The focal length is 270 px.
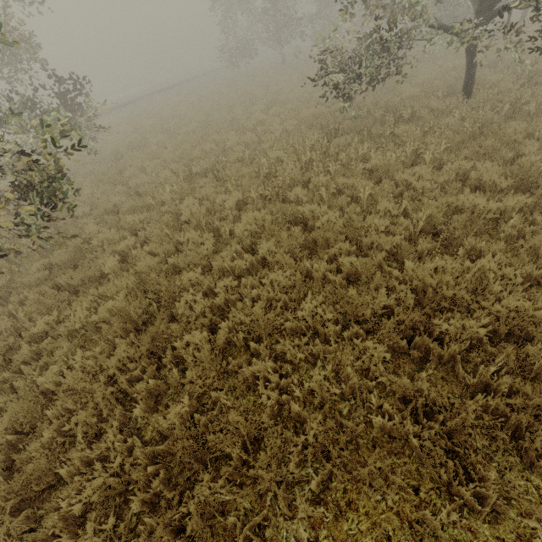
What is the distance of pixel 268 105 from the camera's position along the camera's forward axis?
1698 centimetres

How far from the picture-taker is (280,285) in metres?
4.78

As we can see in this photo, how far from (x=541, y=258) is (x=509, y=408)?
257 centimetres

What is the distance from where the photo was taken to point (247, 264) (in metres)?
5.48

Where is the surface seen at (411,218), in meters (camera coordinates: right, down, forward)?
(2.93, -1.11, 5.67)

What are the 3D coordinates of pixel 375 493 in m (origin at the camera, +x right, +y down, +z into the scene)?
(0.99, 2.11, 2.57)

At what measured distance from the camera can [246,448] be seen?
326 cm

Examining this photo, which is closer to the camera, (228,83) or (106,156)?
(106,156)

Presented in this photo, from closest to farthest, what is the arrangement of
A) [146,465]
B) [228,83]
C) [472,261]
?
[146,465] → [472,261] → [228,83]

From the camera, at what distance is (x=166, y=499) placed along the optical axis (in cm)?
275

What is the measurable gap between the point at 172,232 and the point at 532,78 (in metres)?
12.7

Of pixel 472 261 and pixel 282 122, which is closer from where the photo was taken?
pixel 472 261

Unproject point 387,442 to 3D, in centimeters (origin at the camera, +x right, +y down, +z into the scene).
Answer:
(130, 191, 302)

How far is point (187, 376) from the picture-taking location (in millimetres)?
3906

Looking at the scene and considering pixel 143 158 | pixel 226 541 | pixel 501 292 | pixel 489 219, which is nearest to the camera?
pixel 226 541

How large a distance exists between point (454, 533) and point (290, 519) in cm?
148

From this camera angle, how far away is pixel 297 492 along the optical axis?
2617 millimetres

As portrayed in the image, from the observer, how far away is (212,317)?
15.1 ft

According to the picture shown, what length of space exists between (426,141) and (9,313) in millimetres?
11141

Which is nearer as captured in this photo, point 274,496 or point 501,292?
point 274,496

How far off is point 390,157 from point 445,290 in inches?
164

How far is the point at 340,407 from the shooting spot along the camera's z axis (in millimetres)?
3383

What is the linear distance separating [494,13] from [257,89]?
15.1 metres
